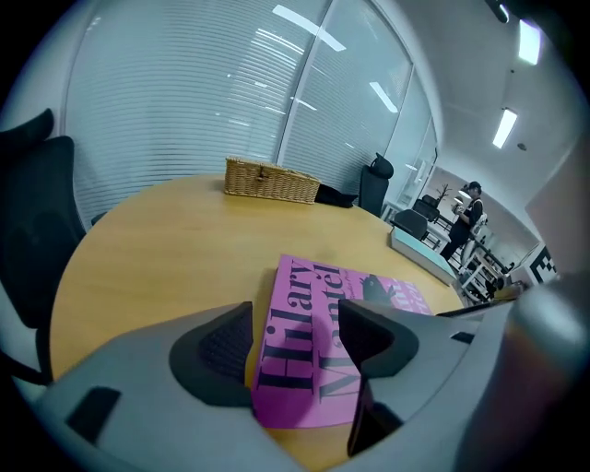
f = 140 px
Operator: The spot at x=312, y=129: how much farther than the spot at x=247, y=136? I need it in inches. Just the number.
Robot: 5.0
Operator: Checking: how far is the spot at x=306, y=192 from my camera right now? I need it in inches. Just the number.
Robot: 17.9
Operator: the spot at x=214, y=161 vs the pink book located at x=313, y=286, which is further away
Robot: spot at x=214, y=161
